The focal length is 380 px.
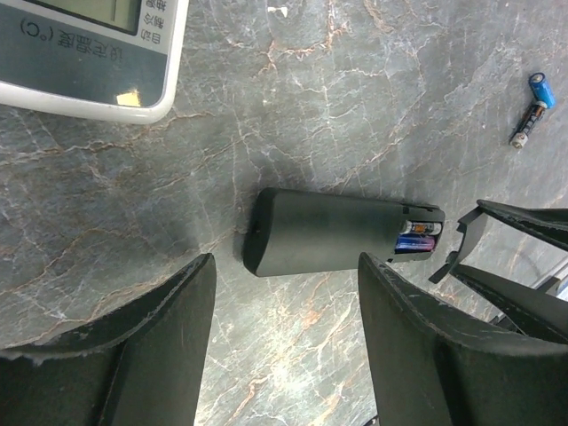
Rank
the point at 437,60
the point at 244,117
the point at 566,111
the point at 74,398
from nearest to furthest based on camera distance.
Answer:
the point at 74,398 → the point at 244,117 → the point at 437,60 → the point at 566,111

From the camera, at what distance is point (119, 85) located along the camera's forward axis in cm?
10.2

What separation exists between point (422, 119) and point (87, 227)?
0.182 meters

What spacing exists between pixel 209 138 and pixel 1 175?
6.4cm

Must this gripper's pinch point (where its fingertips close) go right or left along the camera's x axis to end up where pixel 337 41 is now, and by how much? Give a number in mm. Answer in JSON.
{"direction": "right", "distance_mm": 22}

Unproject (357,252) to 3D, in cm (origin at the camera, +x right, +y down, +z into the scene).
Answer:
(3.7, 2.0, 19.5)

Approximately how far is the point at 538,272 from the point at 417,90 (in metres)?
0.395

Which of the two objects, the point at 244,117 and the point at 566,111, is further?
the point at 566,111

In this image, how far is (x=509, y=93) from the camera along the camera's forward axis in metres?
0.276

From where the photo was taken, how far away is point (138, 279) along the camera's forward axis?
14.2cm

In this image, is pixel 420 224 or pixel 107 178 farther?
pixel 420 224

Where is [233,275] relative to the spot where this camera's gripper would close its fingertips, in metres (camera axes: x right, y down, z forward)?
(-0.023, 0.008, 0.020)

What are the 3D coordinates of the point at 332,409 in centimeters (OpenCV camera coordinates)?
(3.3, 13.5, 26.1)

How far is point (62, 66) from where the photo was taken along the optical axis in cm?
9.4

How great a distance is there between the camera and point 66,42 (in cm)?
9.2

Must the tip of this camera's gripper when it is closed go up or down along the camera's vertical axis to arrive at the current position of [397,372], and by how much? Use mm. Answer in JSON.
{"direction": "down", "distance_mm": 21}

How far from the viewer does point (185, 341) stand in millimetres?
104

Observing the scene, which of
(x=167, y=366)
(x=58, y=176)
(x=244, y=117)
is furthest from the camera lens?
(x=244, y=117)

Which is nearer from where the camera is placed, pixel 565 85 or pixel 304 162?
pixel 304 162

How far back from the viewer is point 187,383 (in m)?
0.107

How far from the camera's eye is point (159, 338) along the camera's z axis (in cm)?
8.4

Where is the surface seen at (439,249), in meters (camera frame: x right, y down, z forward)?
(0.116, 0.028, 0.284)

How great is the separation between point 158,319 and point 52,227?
0.187 ft

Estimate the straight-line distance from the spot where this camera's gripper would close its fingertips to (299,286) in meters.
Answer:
0.054

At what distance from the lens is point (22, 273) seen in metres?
0.118

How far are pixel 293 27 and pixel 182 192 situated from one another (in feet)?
0.251

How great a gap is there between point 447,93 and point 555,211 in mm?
92
